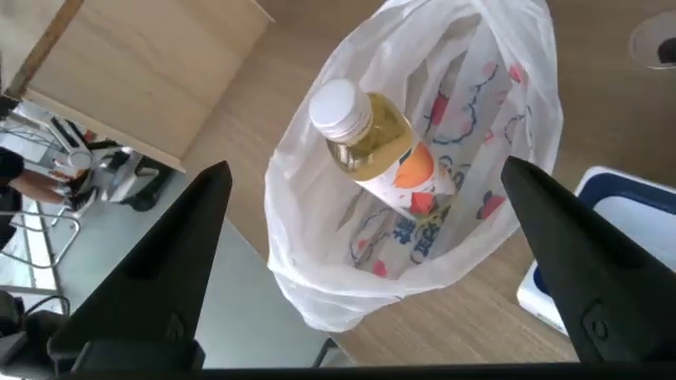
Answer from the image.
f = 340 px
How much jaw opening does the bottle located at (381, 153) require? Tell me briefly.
roughly 5.8cm

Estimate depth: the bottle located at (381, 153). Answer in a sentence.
The depth is 24.0cm.

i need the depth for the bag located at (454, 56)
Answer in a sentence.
It's 39.1cm away.

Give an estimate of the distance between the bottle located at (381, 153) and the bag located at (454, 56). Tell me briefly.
Looks like 22.2cm.

